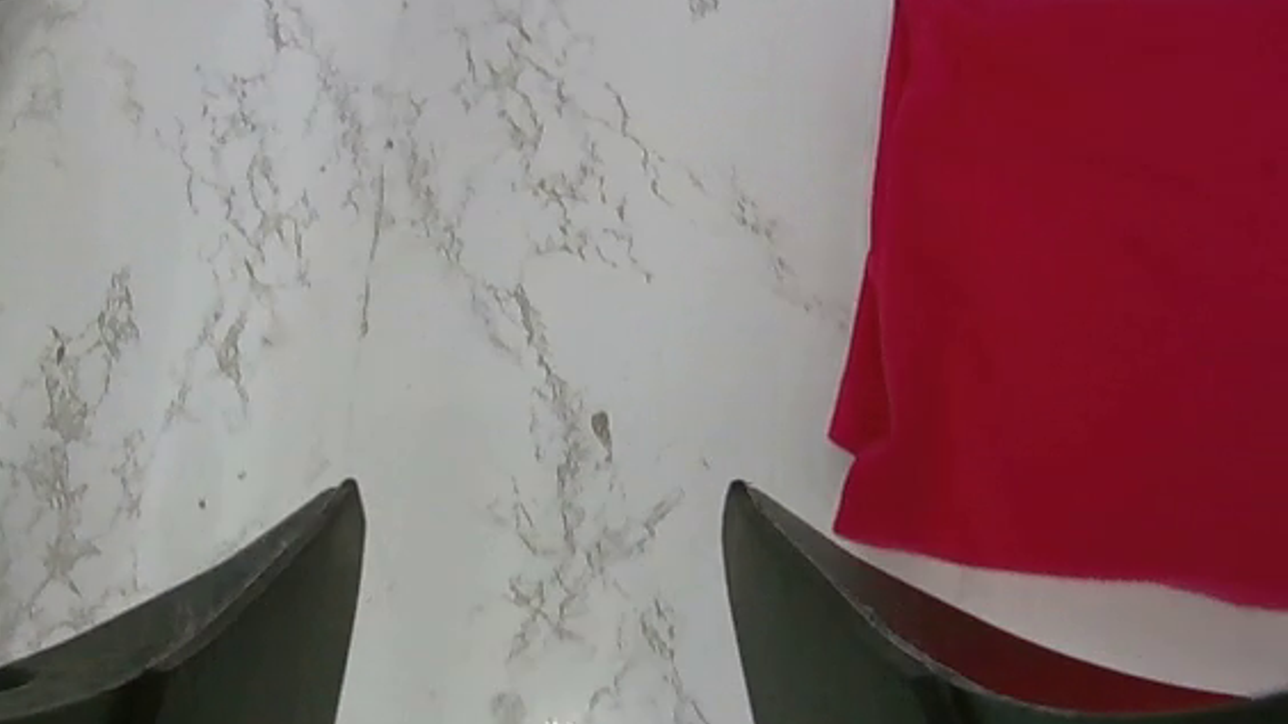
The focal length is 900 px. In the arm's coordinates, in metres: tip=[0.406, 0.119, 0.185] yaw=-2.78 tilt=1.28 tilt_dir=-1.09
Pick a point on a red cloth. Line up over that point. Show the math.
Red cloth: at (1063, 405)
Where the gripper would land: (728, 629)
Offset right in the image ≈ 0.107 m
Offset up in the image ≈ 0.054 m
Image right, in the arm's axes = (cos(yaw), sin(yaw)) = (cos(-2.78), sin(-2.78)) = (-0.935, -0.354)
Image up, in the arm's axes = (-sin(yaw), cos(yaw)) = (0.354, -0.935)
Move = offset right × image right + offset up × image up = 0.107 × (-0.935, -0.354) + 0.054 × (0.354, -0.935) = (-0.081, -0.088) m
New position = tip + move = (0.406, 0.119) + (-0.081, -0.088) = (0.325, 0.031) m
Distance to move = √((-0.081)² + (-0.088)²) = 0.120 m
Lined up already (within 0.02 m)? 0.120 ≥ 0.02, so no
